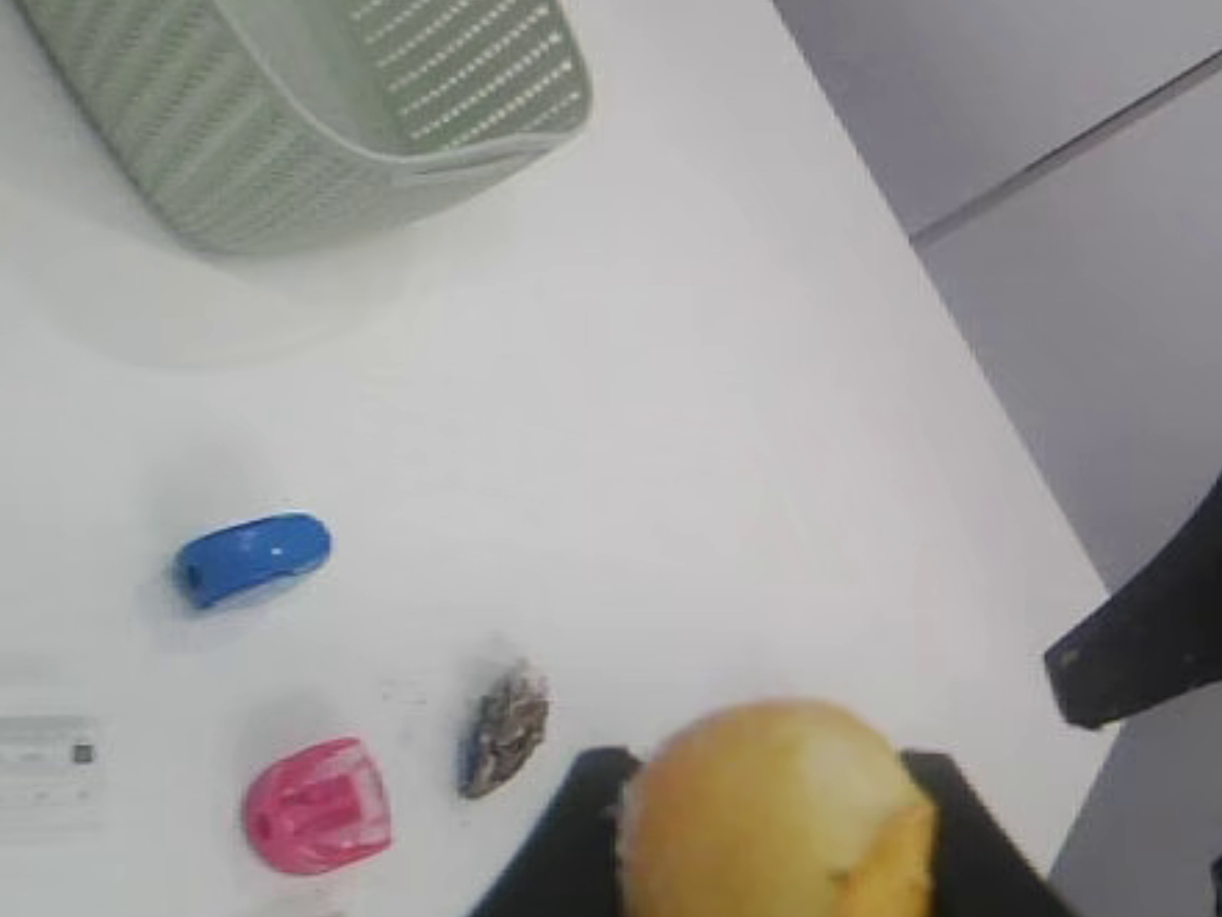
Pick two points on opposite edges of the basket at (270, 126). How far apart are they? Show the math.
Actual size ≈ 17.4 cm
Opposite edges: (54, 66), (583, 66)
Size in the image = 583 - 54 = 529 px
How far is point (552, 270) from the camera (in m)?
0.59
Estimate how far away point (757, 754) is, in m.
0.09
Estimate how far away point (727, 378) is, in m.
0.65
